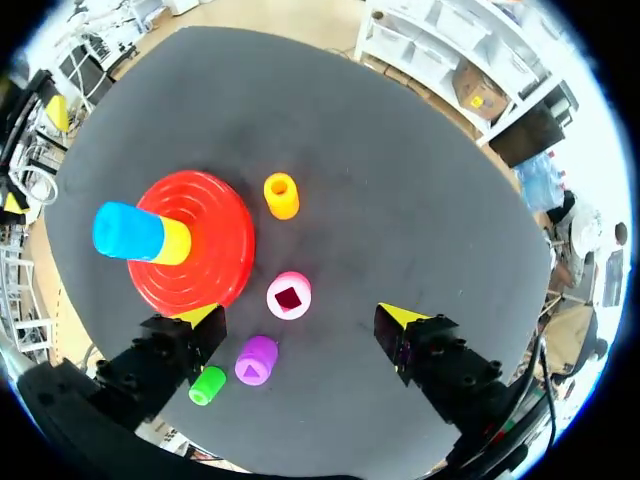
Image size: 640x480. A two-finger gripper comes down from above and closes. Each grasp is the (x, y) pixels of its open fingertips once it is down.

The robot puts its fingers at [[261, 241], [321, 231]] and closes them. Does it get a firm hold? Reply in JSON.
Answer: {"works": false, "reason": "misses"}

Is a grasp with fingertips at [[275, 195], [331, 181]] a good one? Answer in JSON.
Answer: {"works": false, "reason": "finger_hits_object"}

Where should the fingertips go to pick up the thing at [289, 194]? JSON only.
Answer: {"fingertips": [[259, 200], [308, 199]]}

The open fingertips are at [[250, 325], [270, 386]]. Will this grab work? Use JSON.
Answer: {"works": true}

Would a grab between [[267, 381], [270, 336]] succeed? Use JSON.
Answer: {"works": true}

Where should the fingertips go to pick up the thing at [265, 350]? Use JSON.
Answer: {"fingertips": [[234, 345], [283, 369]]}

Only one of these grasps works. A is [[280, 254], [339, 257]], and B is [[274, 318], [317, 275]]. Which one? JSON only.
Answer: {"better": "B", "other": "misses"}

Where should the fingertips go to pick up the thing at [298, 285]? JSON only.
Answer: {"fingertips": [[261, 292], [321, 293]]}

